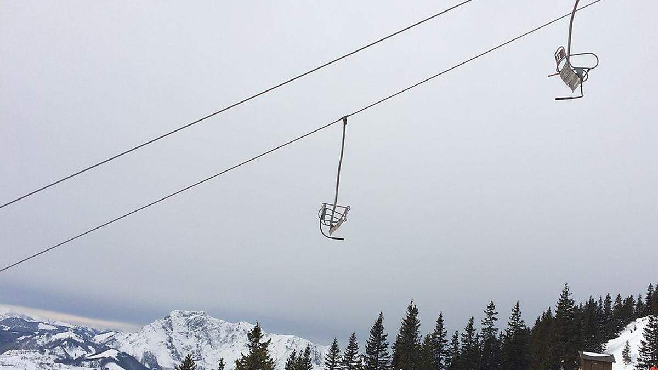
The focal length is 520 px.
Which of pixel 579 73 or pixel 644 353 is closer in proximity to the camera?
pixel 579 73

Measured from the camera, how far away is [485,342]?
75062 millimetres

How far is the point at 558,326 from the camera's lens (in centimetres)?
6178

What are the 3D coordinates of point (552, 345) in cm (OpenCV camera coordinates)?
(2607, 1875, 6088)

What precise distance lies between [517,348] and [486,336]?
6922 millimetres

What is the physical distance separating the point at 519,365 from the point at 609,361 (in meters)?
20.9

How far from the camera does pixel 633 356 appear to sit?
7925 cm

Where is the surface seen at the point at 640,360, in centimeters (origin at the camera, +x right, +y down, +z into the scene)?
(3955, 2230, 6631)

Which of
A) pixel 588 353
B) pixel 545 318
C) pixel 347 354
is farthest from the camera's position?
pixel 545 318

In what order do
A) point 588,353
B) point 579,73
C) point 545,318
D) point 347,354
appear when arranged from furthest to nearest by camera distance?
point 545,318 > point 347,354 > point 588,353 > point 579,73

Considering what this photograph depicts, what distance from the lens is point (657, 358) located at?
55.0m

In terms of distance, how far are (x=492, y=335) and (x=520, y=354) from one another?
21.4ft

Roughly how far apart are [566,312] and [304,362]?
106 ft

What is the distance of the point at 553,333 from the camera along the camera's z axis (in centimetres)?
6225

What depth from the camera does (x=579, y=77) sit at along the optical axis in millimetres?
6719

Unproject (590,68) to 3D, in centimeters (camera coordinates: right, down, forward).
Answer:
(334, -148, 666)

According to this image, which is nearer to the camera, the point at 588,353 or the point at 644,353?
the point at 588,353

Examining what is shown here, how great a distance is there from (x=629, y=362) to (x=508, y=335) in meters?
19.7

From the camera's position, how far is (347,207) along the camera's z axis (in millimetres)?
7961

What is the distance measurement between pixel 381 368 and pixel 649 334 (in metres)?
37.2

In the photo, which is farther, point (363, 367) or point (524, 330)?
point (524, 330)

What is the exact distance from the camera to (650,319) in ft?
245

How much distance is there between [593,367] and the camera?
51812mm
